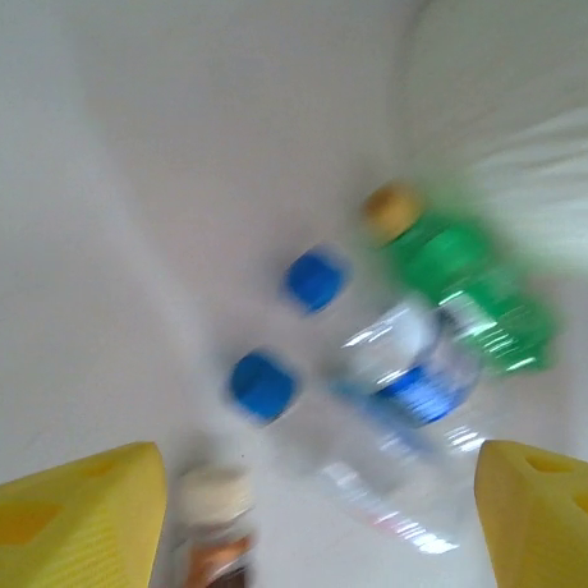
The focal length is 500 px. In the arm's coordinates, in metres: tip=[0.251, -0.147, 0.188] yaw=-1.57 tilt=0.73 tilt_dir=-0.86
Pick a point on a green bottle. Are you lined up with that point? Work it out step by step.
Green bottle: at (445, 258)
Spot straight below the gripper: (114, 358)
Offset right in the image ≈ 0.165 m
Offset up in the image ≈ 0.048 m
Image right, in the arm's axes = (cos(yaw), sin(yaw)) = (cos(-1.57), sin(-1.57)) = (0.001, -1.000)
Image up, in the arm's axes = (-sin(yaw), cos(yaw)) = (1.000, 0.001)
Move = offset right * image right + offset up * image up = 0.165 * (0.001, -1.000) + 0.048 * (1.000, 0.001) = (0.048, -0.165) m
New position = tip + move = (0.251, -0.147) + (0.048, -0.165) = (0.299, -0.312) m
Distance to move = sqrt(0.048^2 + (-0.165)^2) = 0.172 m
Lined up (within 0.02 m)? 0.172 >= 0.02, so no
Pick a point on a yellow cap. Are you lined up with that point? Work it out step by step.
Yellow cap: at (391, 210)
Spot straight below the gripper: (114, 358)
Offset right in the image ≈ 0.132 m
Offset up in the image ≈ 0.073 m
Image right, in the arm's axes = (cos(yaw), sin(yaw)) = (cos(-1.57), sin(-1.57)) = (0.001, -1.000)
Image up, in the arm's axes = (-sin(yaw), cos(yaw)) = (1.000, 0.001)
Move = offset right * image right + offset up * image up = 0.132 * (0.001, -1.000) + 0.073 * (1.000, 0.001) = (0.073, -0.132) m
New position = tip + move = (0.251, -0.147) + (0.073, -0.132) = (0.324, -0.279) m
Distance to move = sqrt(0.073^2 + (-0.132)^2) = 0.151 m
Lined up (within 0.02 m)? 0.151 >= 0.02, so no
